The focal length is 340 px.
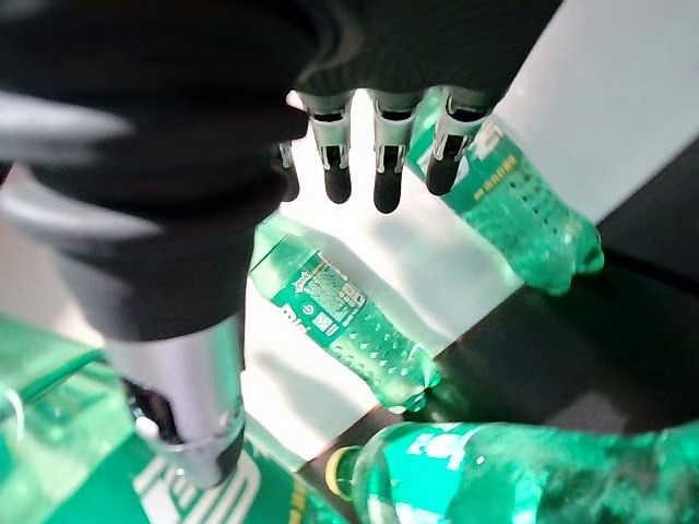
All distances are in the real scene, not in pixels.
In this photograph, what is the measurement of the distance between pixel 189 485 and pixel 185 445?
0.040 metres

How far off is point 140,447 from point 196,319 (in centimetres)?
7.4

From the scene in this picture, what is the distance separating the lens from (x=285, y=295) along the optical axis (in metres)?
0.243

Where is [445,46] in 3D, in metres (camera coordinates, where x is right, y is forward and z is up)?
(0.021, 0.065, 0.044)

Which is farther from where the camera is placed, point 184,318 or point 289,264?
point 289,264

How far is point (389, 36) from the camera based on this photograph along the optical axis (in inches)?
2.37

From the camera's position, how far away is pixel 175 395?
0.074 m

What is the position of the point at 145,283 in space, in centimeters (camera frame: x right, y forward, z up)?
(-3.2, 5.9, -0.1)

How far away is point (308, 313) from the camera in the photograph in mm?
250

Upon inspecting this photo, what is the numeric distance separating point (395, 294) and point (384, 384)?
82mm

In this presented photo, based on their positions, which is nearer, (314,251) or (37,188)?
(37,188)

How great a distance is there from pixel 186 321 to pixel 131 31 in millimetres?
46

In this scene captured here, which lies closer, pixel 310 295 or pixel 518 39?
pixel 518 39

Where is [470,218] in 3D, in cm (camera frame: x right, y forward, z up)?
(9.8, 24.8, 4.3)

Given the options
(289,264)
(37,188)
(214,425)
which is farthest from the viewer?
(289,264)

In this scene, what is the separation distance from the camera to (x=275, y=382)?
1.145 feet

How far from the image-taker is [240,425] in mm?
90

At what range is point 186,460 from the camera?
3.30 inches

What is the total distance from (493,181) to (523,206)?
0.031 metres

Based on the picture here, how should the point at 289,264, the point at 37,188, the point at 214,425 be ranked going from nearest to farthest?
the point at 37,188, the point at 214,425, the point at 289,264

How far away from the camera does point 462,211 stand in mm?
246

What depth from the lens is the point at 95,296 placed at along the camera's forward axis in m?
0.059
